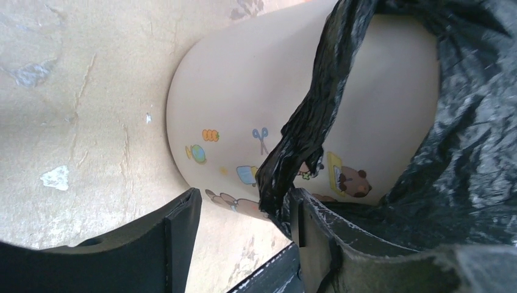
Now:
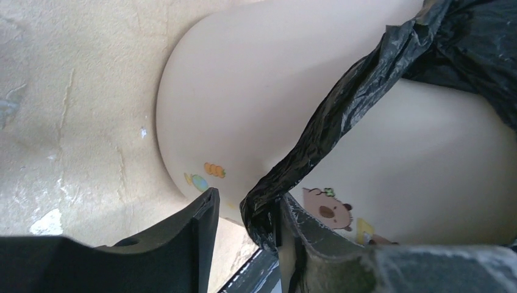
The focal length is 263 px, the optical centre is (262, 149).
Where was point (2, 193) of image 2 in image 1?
[25, 139]
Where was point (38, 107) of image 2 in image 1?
[63, 76]
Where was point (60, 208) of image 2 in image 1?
[68, 166]
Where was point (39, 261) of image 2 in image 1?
on the gripper
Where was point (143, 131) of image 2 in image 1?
[148, 117]
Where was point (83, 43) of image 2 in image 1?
[105, 36]
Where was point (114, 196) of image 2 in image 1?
[117, 168]
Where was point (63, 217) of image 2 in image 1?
[70, 174]
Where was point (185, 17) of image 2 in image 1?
[191, 31]
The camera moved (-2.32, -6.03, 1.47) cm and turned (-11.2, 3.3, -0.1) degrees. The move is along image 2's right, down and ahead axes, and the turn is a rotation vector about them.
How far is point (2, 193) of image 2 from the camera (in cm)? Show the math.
Match in image 1: (25, 139)
Lens distortion: small
Without the rotation = (25, 139) rotated by (11.2, -3.3, 0.1) degrees = (-11, 84)
Parallax in y = 84 − 193 = -109 px
Pixels from centre = 84 − 149 = -65 px
Depth = (focal length × move down − pixels from centre × move ahead) / parallax = (263 × (-6.03) − (-65) × 1.47) / (-109) = (-1585.89 − (-95.55)) / (-109) = -1490.34 / (-109) = 13.7 cm
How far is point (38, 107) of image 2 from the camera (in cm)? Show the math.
Match in image 1: (63, 76)
Lens distortion: small
Without the rotation = (63, 76) rotated by (11.2, -3.3, 0.1) degrees = (20, 11)
Parallax in y = 11 − 107 = -96 px
Pixels from centre = 11 − 149 = -138 px
Depth = (focal length × move down − pixels from centre × move ahead) / parallax = (263 × (-6.03) − (-138) × 1.47) / (-96) = (-1585.89 − (-202.86)) / (-96) = -1383.03 / (-96) = 14.4 cm
